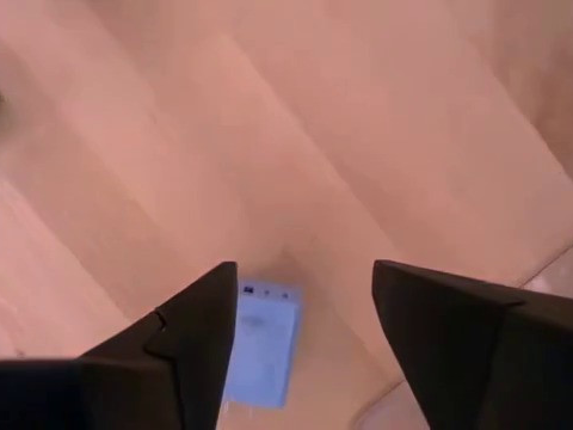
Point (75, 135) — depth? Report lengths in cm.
20.2 centimetres
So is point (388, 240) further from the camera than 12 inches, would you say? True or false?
false
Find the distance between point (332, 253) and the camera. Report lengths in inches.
8.3 inches
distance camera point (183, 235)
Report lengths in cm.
20.9 centimetres
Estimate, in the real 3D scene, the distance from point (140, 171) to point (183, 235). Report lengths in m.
0.041 metres
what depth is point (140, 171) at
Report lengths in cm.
20.4 centimetres
